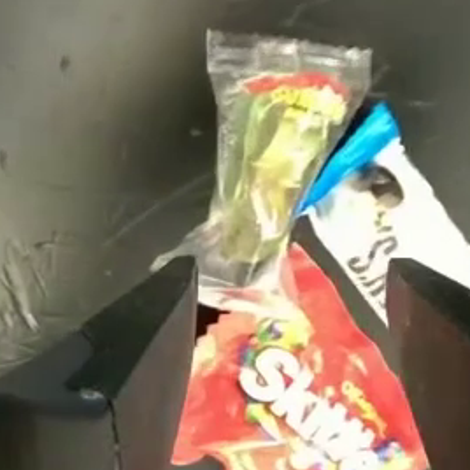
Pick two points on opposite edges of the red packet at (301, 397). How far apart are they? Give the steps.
True span: about 5.0 cm
Opposite edges: (215, 457), (376, 347)
Apparent span = sqrt((376 - 215)^2 + (457 - 347)^2) = 195 px
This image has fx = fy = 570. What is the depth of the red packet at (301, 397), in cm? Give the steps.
Distance = focal length * true span / apparent span = 570 * 5.0 / 195 = 14.6 cm
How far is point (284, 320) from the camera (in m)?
0.14
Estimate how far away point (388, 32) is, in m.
0.13
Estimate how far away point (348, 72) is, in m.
0.12
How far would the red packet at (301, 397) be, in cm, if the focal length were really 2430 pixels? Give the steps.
Distance = focal length * true span / apparent span = 2430 * 5.0 / 195 = 62.3 cm
